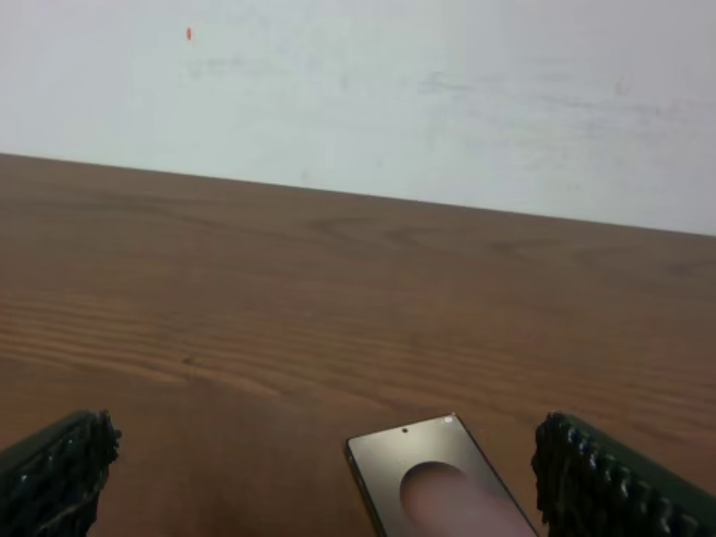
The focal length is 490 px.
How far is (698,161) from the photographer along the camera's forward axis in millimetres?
597

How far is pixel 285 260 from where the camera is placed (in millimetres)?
456

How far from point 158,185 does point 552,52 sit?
464mm

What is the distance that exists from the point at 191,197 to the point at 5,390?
0.305 m

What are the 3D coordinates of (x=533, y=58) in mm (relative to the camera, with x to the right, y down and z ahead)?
(188, -226, 533)

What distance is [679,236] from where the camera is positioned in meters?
0.628

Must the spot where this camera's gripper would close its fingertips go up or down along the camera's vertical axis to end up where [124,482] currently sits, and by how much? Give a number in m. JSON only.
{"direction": "down", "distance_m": 0.079}

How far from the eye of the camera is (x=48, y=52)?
1.709ft

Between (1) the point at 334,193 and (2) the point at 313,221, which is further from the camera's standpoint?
(1) the point at 334,193

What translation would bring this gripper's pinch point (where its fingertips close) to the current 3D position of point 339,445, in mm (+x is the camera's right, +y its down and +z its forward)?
(-4, 71, 193)

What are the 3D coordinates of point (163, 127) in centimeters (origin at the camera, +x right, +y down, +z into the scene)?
(-23.4, -16.9, 56.6)

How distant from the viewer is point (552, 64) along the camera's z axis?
53.7 cm

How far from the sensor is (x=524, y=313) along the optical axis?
0.433 meters

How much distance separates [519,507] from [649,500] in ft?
0.697

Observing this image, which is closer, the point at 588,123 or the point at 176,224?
the point at 176,224

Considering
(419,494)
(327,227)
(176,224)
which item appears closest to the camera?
(419,494)

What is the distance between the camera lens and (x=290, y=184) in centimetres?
60.5

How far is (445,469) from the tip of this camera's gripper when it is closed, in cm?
20.2

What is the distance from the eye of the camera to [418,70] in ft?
1.763

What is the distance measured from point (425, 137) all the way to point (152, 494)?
1.536ft

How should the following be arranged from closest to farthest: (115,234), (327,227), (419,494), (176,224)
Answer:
(419,494) → (115,234) → (176,224) → (327,227)

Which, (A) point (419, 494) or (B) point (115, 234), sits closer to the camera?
(A) point (419, 494)

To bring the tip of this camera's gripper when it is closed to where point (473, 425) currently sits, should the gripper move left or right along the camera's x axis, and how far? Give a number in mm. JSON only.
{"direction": "right", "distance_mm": 81}

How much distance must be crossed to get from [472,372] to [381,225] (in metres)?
0.227

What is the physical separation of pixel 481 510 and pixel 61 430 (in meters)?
0.228

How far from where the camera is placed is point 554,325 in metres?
0.424

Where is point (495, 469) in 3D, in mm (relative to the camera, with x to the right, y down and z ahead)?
(80, 118, 289)
